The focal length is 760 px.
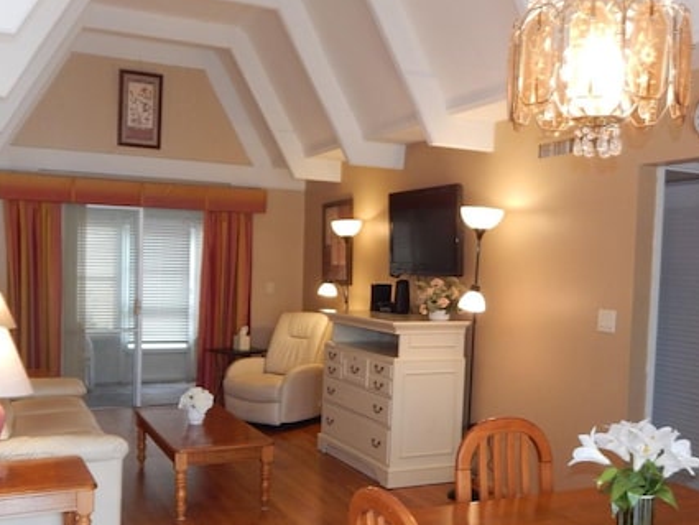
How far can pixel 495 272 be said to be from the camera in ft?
15.8

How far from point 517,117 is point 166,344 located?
606 centimetres

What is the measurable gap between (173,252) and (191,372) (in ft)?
3.99

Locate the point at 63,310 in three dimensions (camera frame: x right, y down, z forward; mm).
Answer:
(-2648, 448, 7099)

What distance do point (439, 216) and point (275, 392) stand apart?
2102 mm

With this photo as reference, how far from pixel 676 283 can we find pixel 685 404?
726 mm

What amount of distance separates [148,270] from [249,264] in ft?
3.27

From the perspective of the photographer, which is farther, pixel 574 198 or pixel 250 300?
pixel 250 300

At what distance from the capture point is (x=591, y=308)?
3953mm

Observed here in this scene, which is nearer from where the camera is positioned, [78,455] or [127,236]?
[78,455]

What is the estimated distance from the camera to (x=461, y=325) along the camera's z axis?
190 inches

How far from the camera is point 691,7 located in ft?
9.86

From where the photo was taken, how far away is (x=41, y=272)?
6970 millimetres

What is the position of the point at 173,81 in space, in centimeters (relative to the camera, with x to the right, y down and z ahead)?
(-170, -174, 754)

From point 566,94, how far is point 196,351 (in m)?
6.25

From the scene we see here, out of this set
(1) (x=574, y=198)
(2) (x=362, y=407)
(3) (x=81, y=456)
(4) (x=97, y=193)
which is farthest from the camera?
(4) (x=97, y=193)

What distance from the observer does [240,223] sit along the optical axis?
25.5 feet

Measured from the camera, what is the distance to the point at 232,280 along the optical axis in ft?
25.4

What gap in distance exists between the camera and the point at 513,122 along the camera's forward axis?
2.09 metres

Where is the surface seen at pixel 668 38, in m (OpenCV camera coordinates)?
(0.77, -0.54, 1.85)

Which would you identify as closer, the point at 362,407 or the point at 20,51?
the point at 20,51

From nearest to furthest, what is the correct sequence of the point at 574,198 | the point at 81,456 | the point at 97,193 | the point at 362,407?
the point at 81,456 < the point at 574,198 < the point at 362,407 < the point at 97,193

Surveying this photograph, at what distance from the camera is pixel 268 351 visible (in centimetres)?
696
